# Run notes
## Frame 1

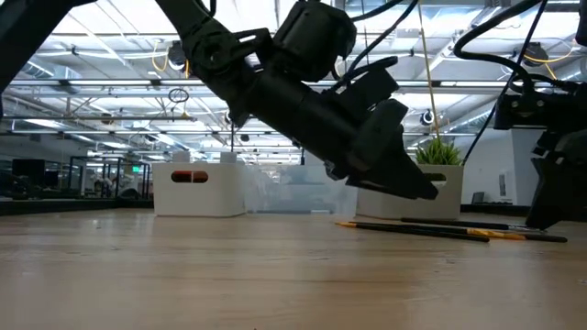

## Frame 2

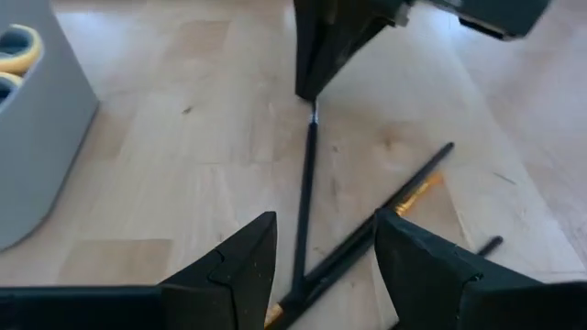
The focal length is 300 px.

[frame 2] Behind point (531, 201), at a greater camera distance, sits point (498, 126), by 0.03 meters.
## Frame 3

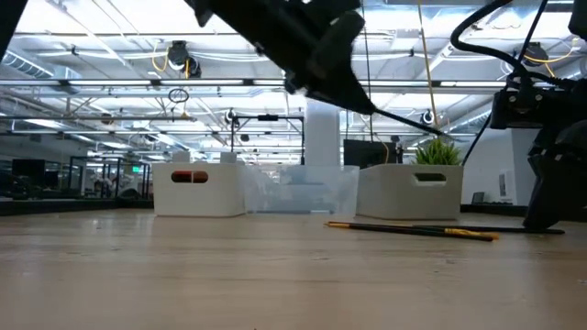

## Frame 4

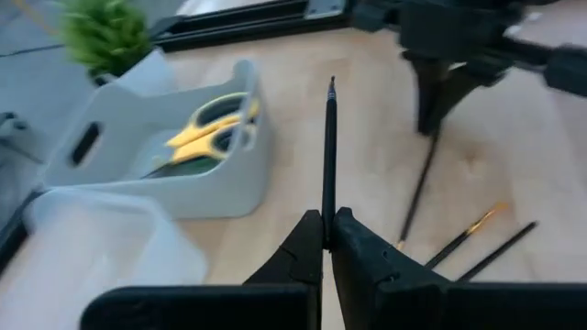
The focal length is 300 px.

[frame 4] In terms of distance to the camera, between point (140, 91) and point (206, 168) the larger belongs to point (140, 91).
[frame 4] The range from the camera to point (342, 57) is 0.37 meters.
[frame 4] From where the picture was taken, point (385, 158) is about 0.27 meters away.
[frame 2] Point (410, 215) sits 0.14 meters from the camera.
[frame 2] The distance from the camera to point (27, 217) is 0.14 meters.
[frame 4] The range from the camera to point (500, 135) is 0.25 meters.
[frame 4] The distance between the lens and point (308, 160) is 0.29 meters.
